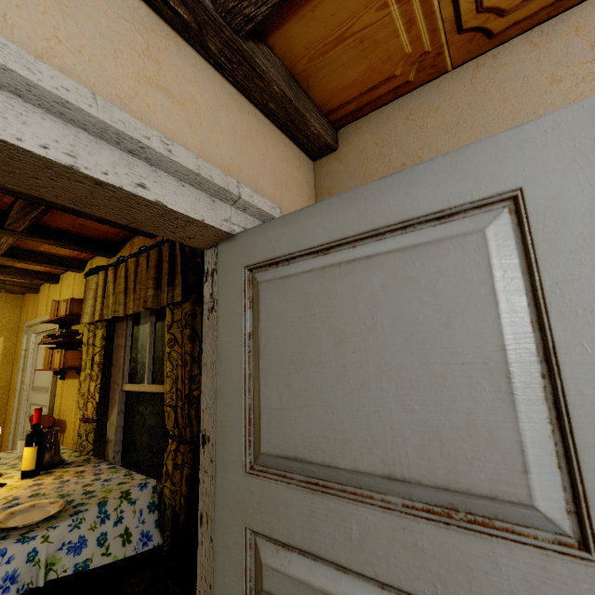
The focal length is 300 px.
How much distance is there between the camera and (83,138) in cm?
76

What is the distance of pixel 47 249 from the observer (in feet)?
10.8

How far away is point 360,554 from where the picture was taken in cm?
72

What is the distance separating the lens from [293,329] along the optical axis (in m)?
0.93

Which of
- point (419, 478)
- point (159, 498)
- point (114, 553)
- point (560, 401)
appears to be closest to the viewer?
point (560, 401)

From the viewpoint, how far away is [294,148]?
1636 millimetres

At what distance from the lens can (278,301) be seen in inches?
38.4

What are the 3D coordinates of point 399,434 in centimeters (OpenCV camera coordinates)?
(24, 32, 70)

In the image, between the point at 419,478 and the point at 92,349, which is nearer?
the point at 419,478

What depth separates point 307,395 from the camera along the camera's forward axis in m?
0.86

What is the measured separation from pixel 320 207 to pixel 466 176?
400 mm

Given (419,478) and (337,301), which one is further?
(337,301)

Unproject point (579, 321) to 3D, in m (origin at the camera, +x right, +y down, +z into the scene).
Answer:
(0.52, 0.04, 0.55)

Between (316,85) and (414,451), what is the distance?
158 cm

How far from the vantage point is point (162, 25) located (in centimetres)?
102

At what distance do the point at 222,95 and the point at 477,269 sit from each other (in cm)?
118

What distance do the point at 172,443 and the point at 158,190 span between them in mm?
1719

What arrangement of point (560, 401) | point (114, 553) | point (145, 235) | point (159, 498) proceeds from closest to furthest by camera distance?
point (560, 401) → point (114, 553) → point (159, 498) → point (145, 235)

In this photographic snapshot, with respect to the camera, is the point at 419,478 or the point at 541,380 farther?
the point at 419,478

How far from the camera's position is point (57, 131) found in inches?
28.0

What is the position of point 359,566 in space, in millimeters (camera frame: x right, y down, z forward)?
(148, 646, 714)

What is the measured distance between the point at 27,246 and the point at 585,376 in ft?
14.4

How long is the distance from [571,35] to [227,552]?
2.23 meters
